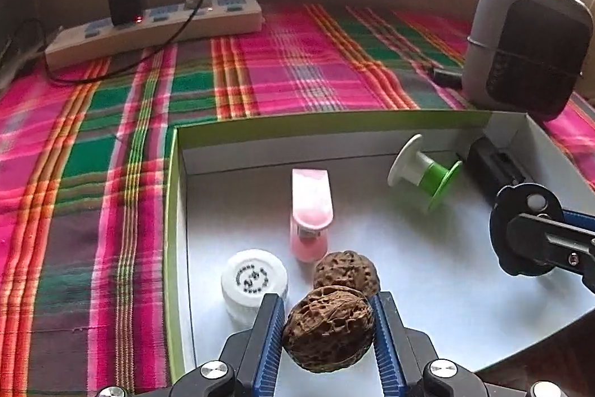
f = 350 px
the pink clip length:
45 millimetres
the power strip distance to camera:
320 millimetres
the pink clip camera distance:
154 millimetres
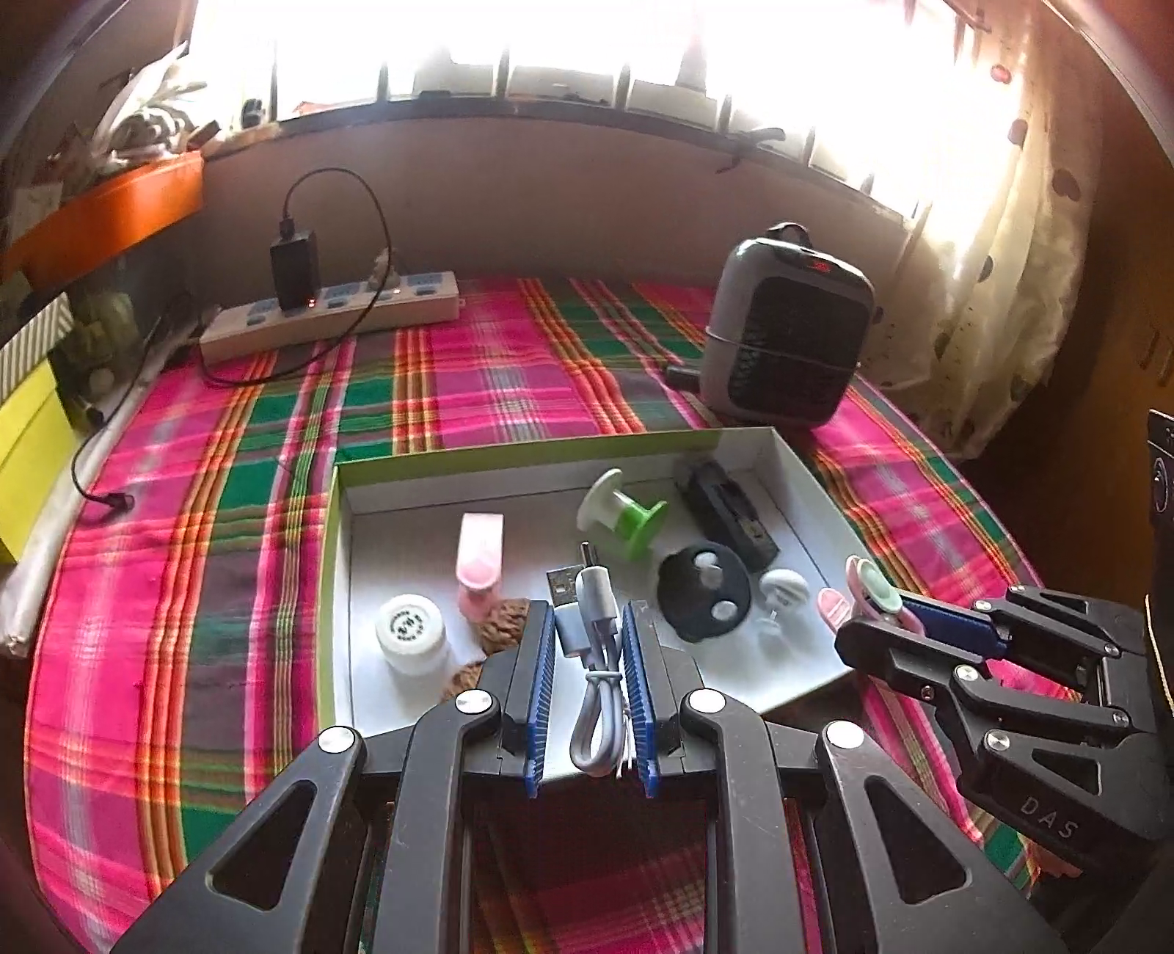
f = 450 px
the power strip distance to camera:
350 millimetres
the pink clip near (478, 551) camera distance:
177 millimetres
